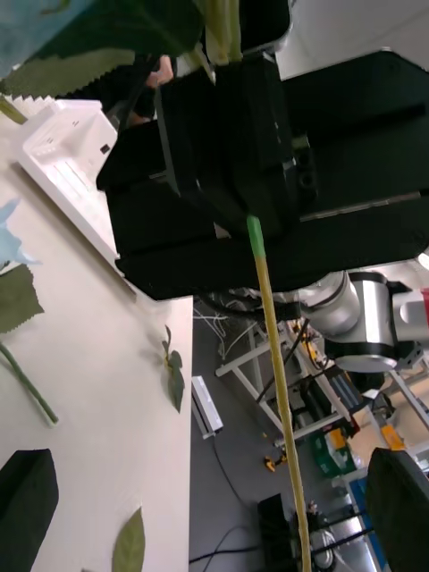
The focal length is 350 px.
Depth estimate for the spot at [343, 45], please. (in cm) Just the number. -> 412.5
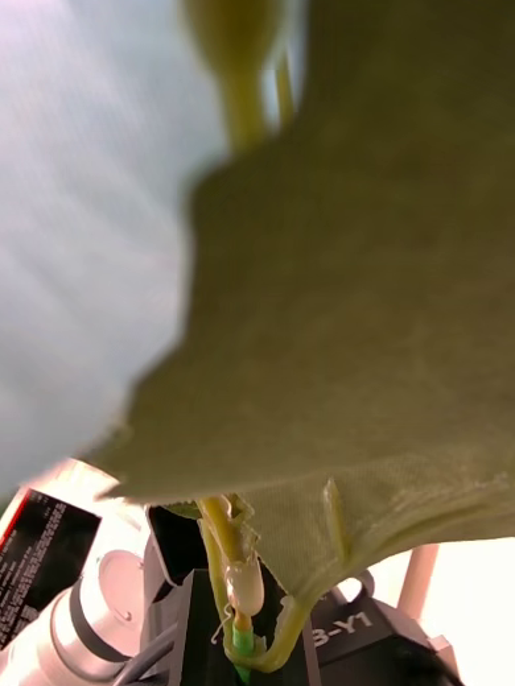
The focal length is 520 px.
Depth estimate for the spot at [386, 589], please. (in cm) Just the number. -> 52.0
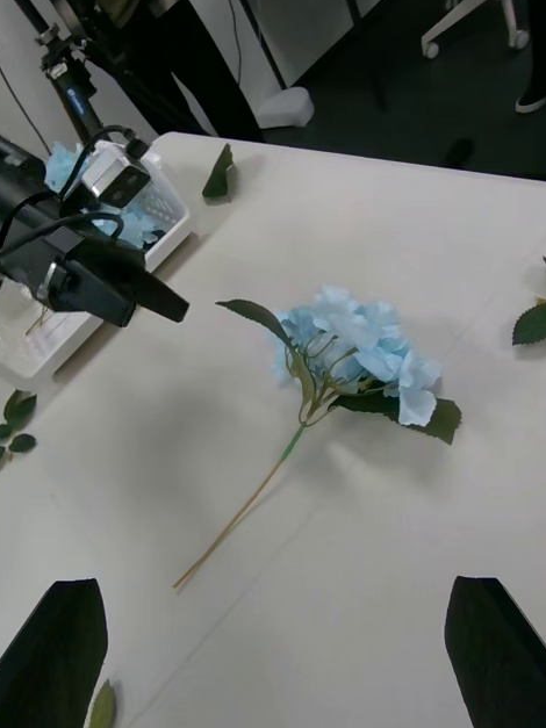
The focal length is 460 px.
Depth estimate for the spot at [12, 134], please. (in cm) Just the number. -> 185.5
